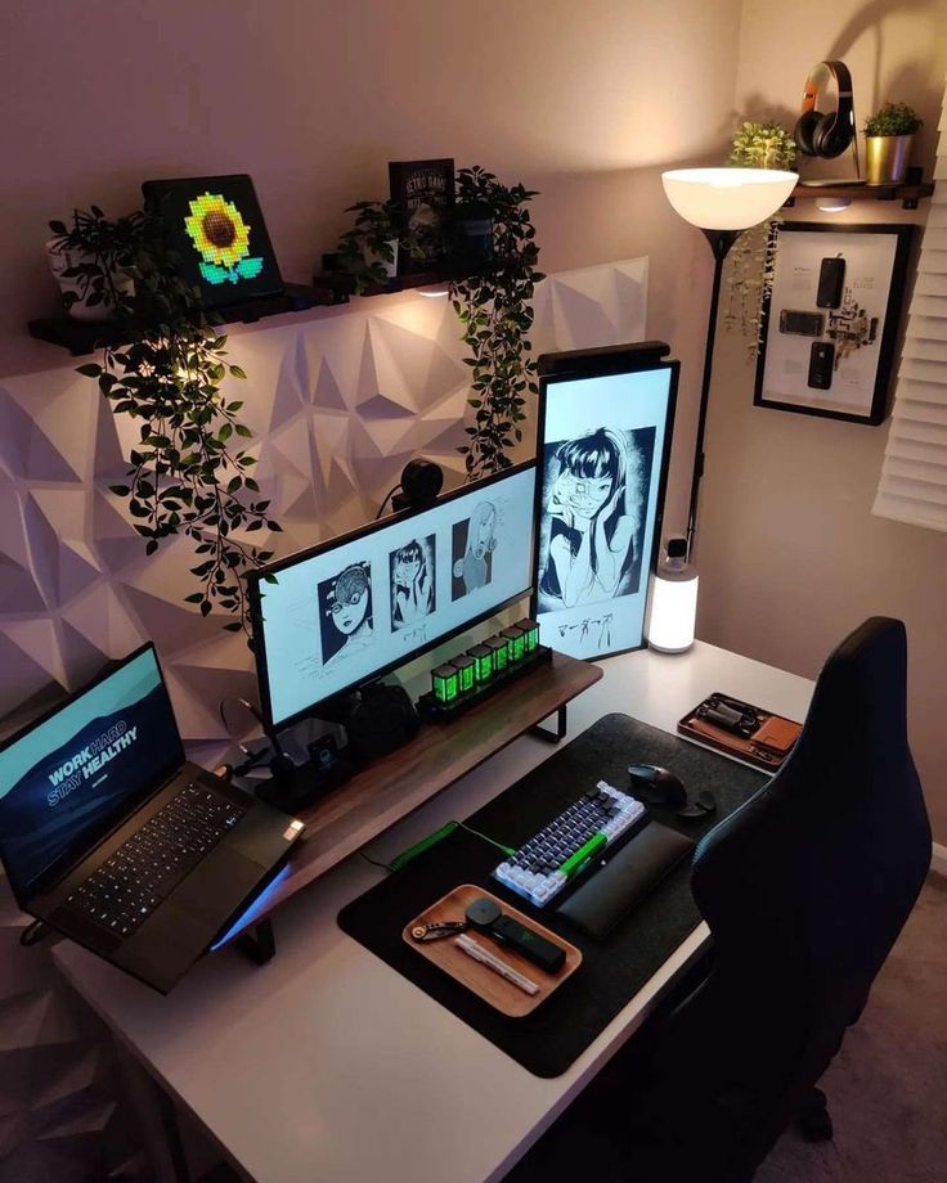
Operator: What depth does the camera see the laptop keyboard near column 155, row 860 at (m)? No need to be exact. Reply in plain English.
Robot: The camera is 2.0 metres from the laptop keyboard near column 155, row 860.
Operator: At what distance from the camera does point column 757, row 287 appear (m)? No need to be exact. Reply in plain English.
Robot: Looks like 3.1 metres.
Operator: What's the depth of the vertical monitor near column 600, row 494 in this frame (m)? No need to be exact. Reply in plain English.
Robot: 2.7 metres from the camera.
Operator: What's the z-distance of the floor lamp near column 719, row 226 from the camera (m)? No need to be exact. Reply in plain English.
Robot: 2.7 metres from the camera.
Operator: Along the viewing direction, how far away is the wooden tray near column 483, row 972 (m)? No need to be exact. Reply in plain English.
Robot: Estimated at 2.1 metres.
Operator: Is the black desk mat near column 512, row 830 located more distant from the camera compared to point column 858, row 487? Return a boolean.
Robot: False
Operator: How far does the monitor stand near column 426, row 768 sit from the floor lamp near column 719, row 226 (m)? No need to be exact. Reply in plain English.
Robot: approx 1.2 metres
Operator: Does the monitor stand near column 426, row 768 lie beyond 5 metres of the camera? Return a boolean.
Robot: False
